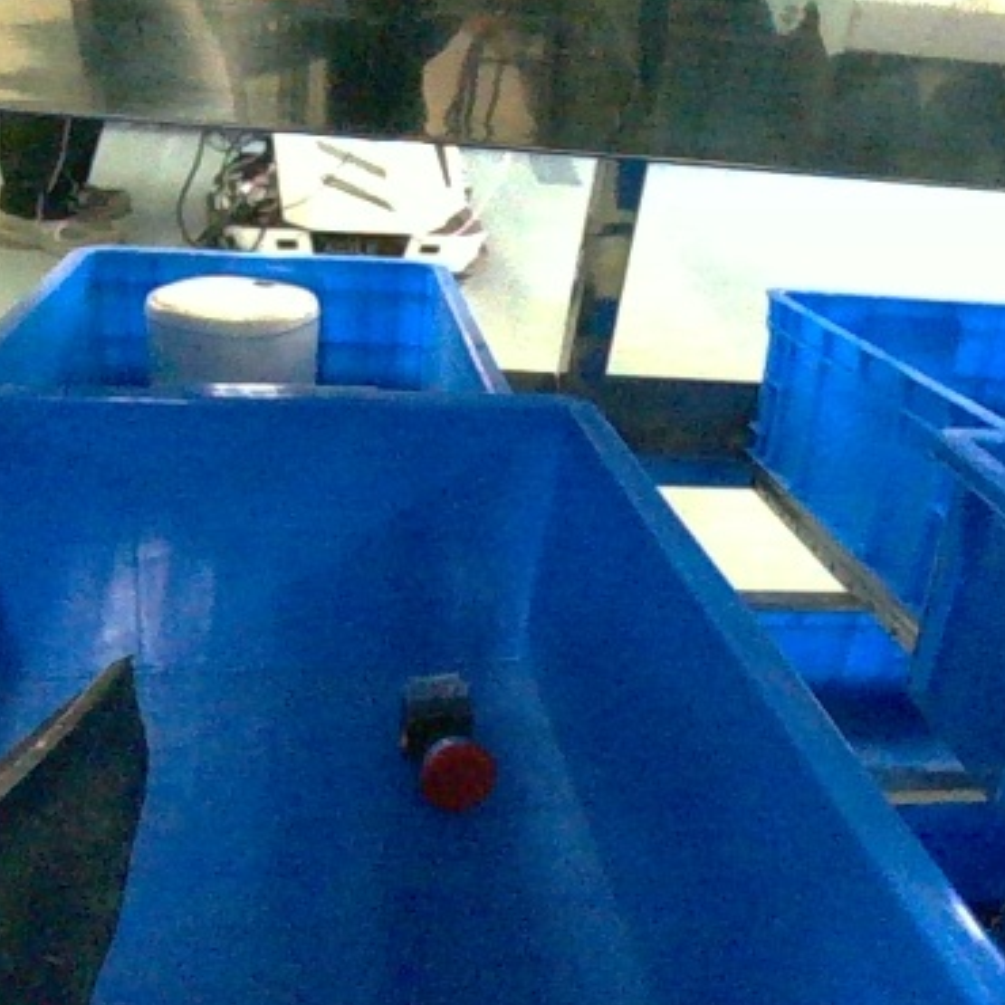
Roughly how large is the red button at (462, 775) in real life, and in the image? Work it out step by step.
Physical size ≈ 3.7 cm
Edge pixels: (419, 775), (495, 775)
Size in the image = 495 - 419 = 76 px
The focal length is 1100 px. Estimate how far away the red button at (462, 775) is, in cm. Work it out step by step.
Depth = focal length * physical size / size in the image = 1100 * 3.7 / 76 = 53.6 cm
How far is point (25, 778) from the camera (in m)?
0.080
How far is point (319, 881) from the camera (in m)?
0.504
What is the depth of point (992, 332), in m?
1.105
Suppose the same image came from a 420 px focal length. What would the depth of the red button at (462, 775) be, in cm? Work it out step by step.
Depth = focal length * physical size / size in the image = 420 * 3.7 / 76 = 20.4 cm
